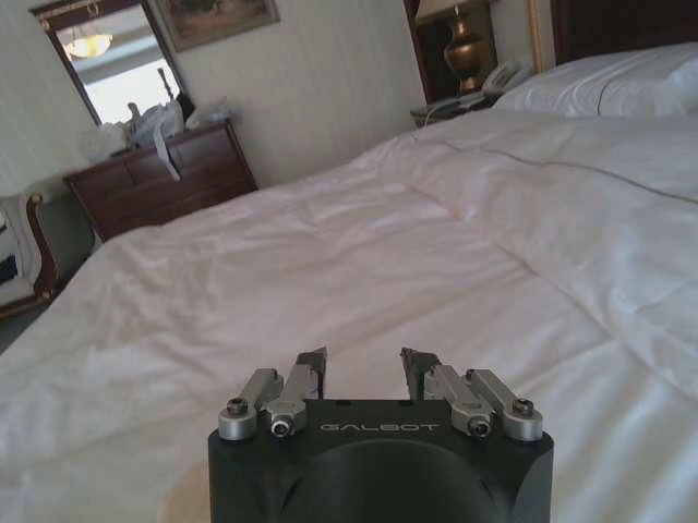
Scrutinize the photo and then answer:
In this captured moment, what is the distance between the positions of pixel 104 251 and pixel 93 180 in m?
1.672

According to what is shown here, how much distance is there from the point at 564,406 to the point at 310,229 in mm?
795

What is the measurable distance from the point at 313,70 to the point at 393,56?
66.1 centimetres

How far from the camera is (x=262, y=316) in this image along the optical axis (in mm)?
729

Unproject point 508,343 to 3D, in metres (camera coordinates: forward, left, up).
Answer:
(0.479, -0.185, -0.089)

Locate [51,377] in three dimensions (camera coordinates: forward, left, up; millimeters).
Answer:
(743, 514, -198)

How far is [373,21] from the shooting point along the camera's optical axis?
10.862 feet

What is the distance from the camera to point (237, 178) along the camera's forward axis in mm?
3053

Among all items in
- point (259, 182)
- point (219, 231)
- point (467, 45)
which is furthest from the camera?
point (259, 182)

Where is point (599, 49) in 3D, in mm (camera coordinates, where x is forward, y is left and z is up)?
(1667, -1007, 852)

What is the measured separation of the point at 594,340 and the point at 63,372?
827mm

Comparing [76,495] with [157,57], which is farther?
[157,57]

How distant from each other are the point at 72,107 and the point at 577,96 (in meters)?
3.285

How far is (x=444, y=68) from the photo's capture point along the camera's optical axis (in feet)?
10.862

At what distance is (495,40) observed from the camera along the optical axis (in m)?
2.367

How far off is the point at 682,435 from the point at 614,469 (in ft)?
0.196

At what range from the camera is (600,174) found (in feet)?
2.142

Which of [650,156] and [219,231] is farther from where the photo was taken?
[219,231]

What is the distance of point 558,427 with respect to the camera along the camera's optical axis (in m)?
0.375

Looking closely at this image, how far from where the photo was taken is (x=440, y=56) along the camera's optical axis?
10.789 ft

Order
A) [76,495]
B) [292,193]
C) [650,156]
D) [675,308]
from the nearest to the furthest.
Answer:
[675,308]
[76,495]
[650,156]
[292,193]

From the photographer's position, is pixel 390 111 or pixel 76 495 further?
pixel 390 111

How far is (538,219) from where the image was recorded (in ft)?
2.079
